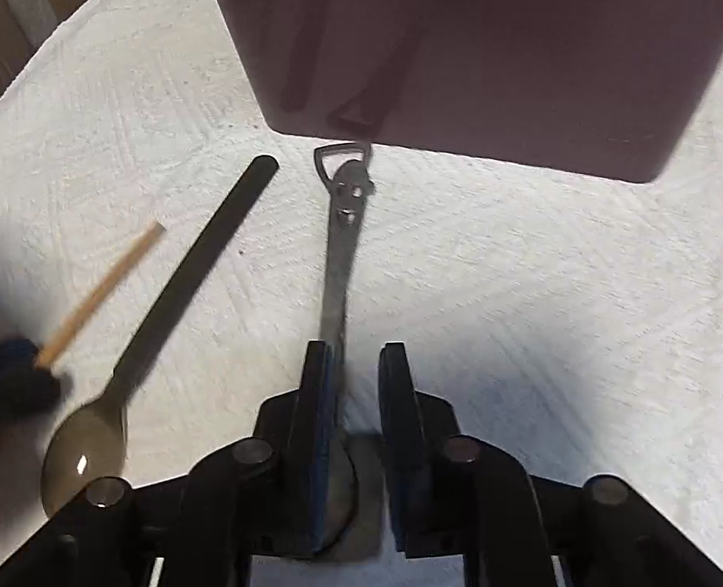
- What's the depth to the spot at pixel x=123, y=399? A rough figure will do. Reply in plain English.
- From where the picture was taken, the spot at pixel x=123, y=399 is about 15 cm away.
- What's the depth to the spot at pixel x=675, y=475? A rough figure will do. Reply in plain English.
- From where the picture was taken, the spot at pixel x=675, y=475 is about 12 cm away.
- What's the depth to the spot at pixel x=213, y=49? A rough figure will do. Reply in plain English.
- From where the picture was taken, the spot at pixel x=213, y=49 is about 24 cm away.
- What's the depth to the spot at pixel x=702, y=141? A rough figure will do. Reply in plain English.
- From where the picture was taken, the spot at pixel x=702, y=141 is about 17 cm away.
